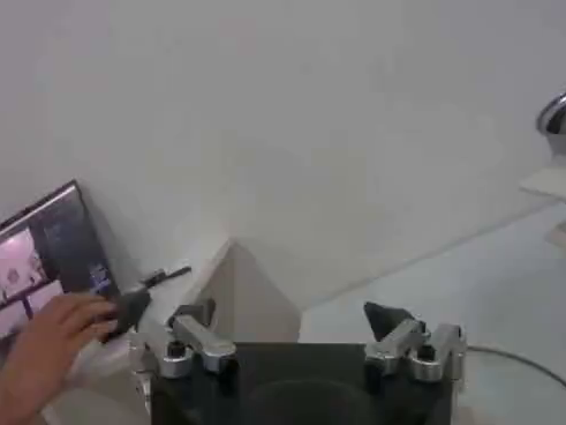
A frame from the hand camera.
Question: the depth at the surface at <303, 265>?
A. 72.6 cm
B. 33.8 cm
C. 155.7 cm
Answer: A

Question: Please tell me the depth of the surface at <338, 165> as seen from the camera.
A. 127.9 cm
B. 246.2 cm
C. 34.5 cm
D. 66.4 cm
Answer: D

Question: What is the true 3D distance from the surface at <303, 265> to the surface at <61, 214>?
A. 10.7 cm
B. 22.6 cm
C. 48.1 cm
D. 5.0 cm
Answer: C

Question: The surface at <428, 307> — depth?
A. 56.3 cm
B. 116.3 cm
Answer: A

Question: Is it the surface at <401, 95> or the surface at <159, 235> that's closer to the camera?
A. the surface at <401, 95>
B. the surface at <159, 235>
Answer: A

